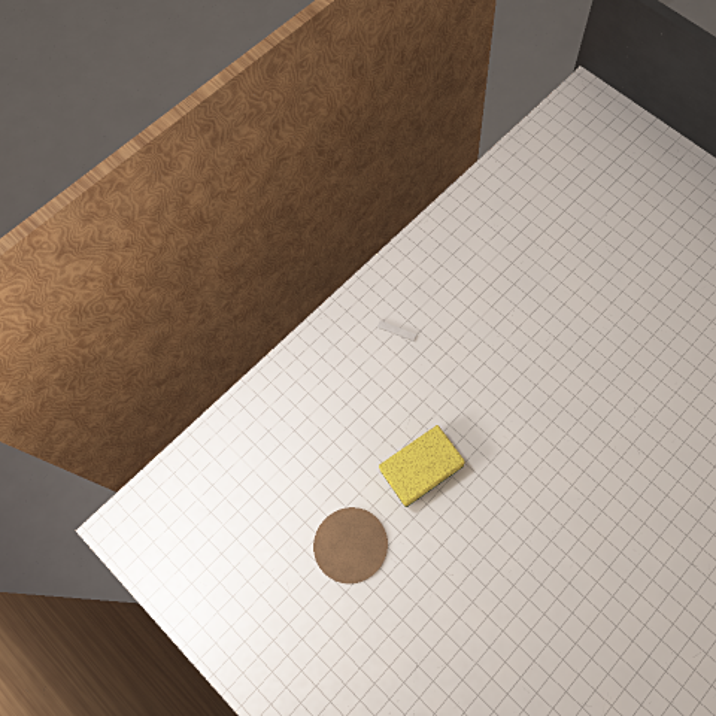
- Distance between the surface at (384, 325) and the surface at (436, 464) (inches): 9 inches
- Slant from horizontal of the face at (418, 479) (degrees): 0 degrees
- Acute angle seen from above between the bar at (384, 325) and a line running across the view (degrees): 24 degrees
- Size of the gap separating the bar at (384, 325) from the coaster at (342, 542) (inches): 10 inches
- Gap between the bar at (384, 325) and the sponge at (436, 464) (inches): 6 inches
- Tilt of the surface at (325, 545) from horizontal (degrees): 0 degrees
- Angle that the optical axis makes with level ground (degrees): 68 degrees
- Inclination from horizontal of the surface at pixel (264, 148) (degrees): 90 degrees
